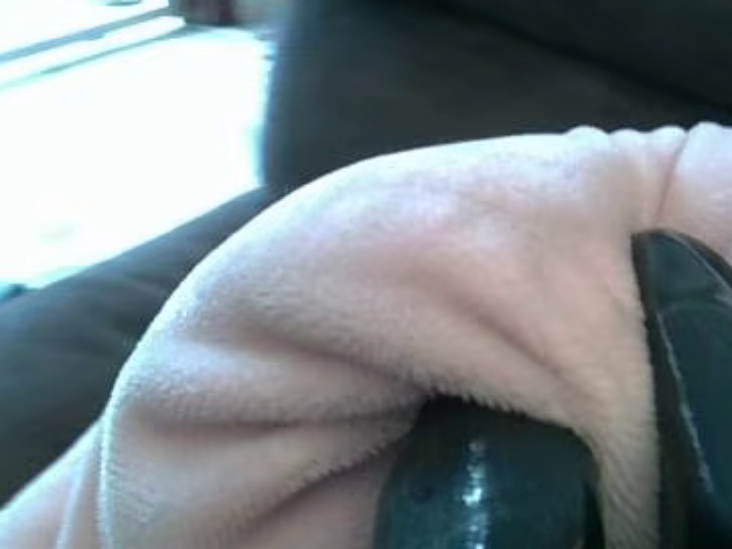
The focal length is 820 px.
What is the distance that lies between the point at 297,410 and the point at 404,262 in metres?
0.02

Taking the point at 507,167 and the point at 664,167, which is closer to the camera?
the point at 507,167

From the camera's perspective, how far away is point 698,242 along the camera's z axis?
0.09m

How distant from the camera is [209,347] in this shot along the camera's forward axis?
0.245ft

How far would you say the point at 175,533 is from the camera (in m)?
0.08

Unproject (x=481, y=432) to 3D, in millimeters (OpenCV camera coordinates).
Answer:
(9, 12, 60)

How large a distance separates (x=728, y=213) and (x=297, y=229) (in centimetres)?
5.3

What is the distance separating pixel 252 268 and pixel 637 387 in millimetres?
35

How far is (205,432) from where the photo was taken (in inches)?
2.99

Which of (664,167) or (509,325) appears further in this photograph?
(664,167)

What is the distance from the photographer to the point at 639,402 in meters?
0.06

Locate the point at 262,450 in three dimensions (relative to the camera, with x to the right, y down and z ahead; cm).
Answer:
(-0.9, 1.6, 7.4)

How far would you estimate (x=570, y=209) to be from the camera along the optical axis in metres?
0.07

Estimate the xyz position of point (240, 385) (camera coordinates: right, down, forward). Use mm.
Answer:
(-11, 10, 73)

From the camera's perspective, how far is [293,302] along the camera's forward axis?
0.230 feet

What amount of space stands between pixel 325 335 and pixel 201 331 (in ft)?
0.04

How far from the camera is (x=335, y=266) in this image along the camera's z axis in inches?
2.75

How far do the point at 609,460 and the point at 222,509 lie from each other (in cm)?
3.6

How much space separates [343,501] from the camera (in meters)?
0.07
